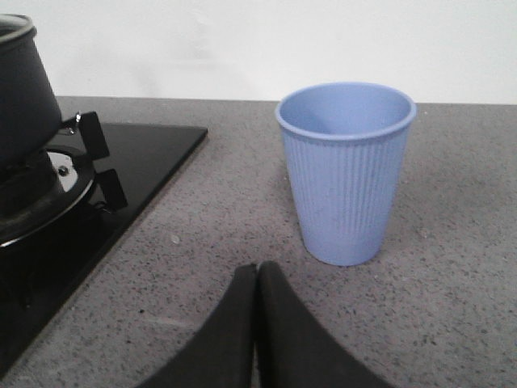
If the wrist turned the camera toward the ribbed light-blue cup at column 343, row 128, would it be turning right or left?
Right.
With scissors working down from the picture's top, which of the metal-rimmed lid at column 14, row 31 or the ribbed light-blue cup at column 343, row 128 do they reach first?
The metal-rimmed lid.
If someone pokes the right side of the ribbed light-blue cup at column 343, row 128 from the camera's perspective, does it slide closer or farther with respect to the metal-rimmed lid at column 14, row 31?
Closer.
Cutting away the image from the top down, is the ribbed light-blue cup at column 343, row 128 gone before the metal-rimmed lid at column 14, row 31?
No.
